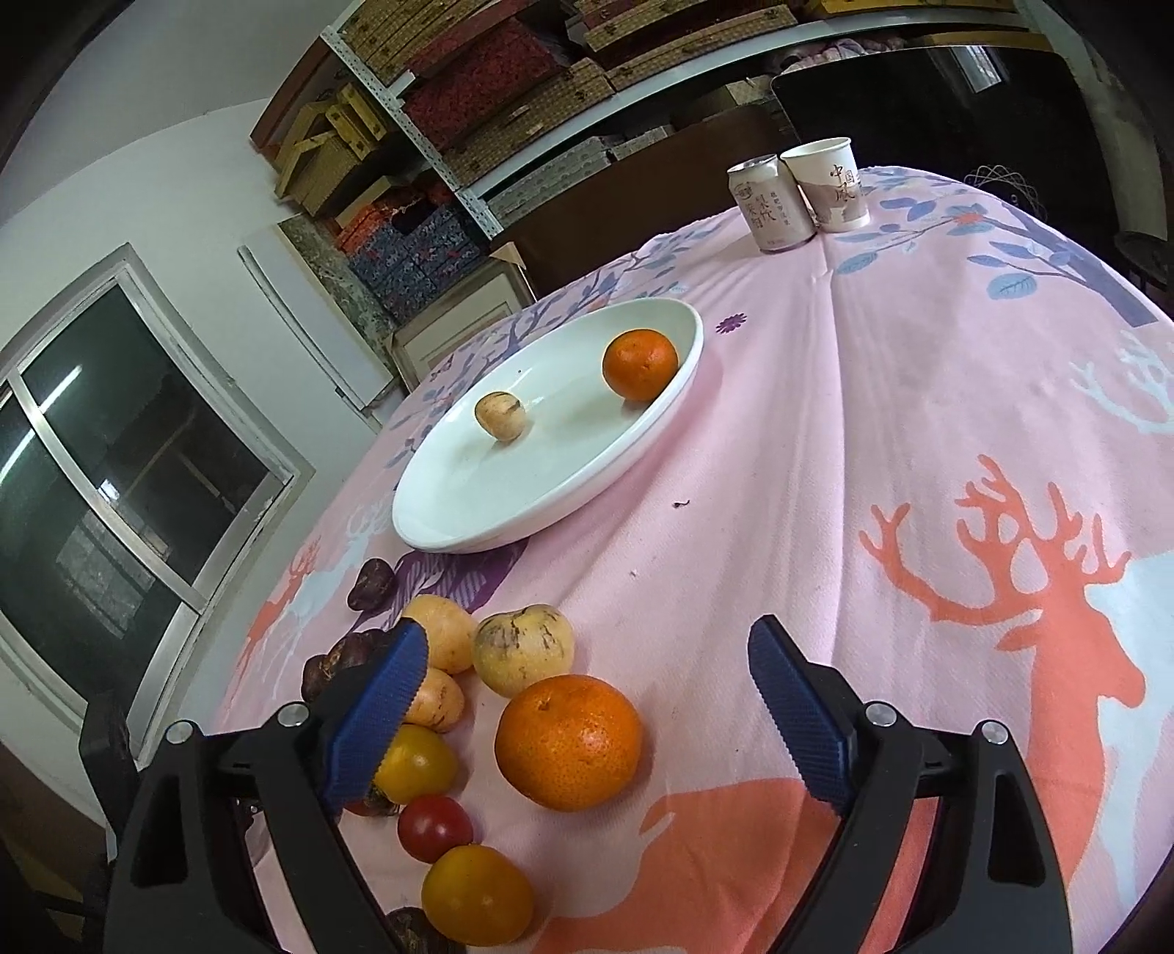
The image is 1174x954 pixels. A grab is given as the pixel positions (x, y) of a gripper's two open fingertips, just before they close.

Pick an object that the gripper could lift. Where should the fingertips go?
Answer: [[542, 837], [630, 666]]

